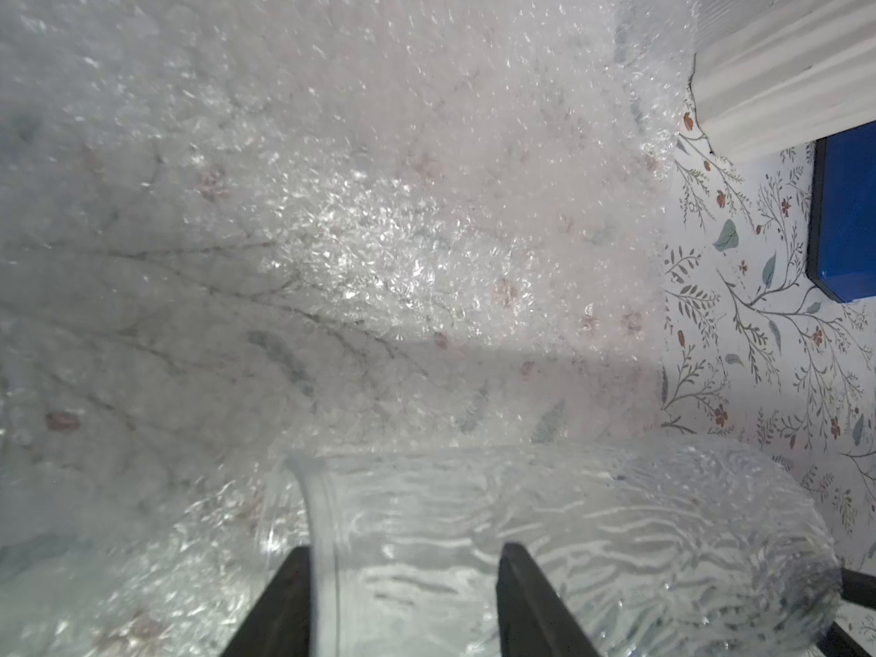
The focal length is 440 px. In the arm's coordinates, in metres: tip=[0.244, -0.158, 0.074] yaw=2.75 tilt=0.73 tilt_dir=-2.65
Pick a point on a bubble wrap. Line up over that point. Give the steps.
Bubble wrap: pixel (282, 180)
Where the gripper would land: (332, 488)
Gap right in the picture ~ -0.019 m
Gap up in the picture ~ 0.099 m
Picture right, in the arm's axes = (cos(yaw), sin(yaw)) = (cos(2.75), sin(2.75)) = (-0.924, 0.382)
Picture up, in the arm's axes = (-sin(yaw), cos(yaw)) = (-0.382, -0.924)
Move = gap right * picture right + gap up * picture up = -0.019 * (-0.924, 0.382) + 0.099 * (-0.382, -0.924) = (-0.020, -0.099) m
New position = tip + move = (0.244, -0.158) + (-0.020, -0.099) = (0.224, -0.257) m
Distance to move = sqrt((-0.020)**2 + (-0.099)**2) = 0.101 m
Lined up to begin with (within 0.02 m)? 0.101 >= 0.02, so no
